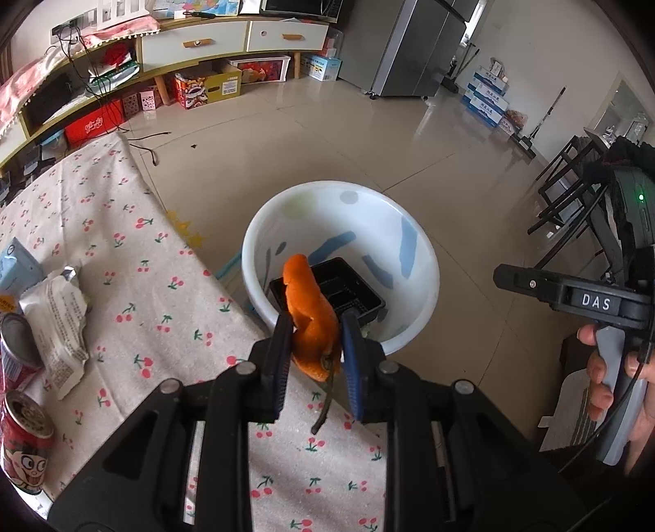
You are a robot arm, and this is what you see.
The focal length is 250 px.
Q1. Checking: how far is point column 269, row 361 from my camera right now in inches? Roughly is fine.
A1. Close to 3 inches.

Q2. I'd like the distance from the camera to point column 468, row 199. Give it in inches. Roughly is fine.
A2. Around 35 inches.

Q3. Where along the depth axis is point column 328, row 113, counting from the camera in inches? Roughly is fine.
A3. Somewhere near 39 inches.

